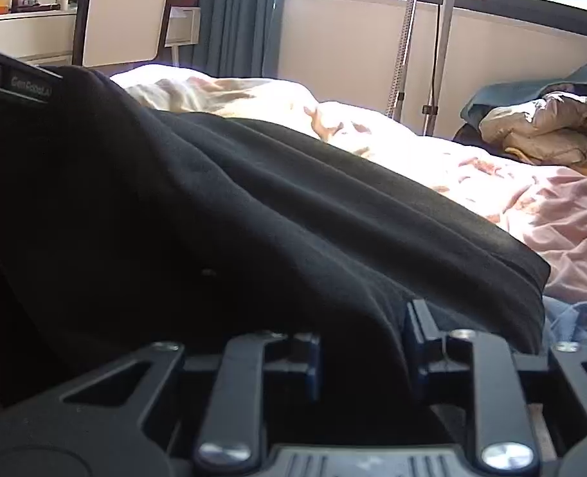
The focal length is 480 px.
Which object lies further away from the lens, the spot at (x=530, y=112) or the spot at (x=220, y=63)?
[A] the spot at (x=220, y=63) [B] the spot at (x=530, y=112)
A
What's the distance from my viewpoint to the spot at (x=52, y=41)?
[A] 20 cm [B] 36 cm [C] 120 cm [D] 66 cm
C
How far from the spot at (x=530, y=112) is the spot at (x=245, y=359)?
[A] 60 cm [B] 29 cm [C] 121 cm
C
depth of the spot at (x=35, y=33)
[A] 195 cm [B] 114 cm
B
camera to the spot at (x=562, y=361) distance pls
[A] 7 cm [B] 16 cm
A
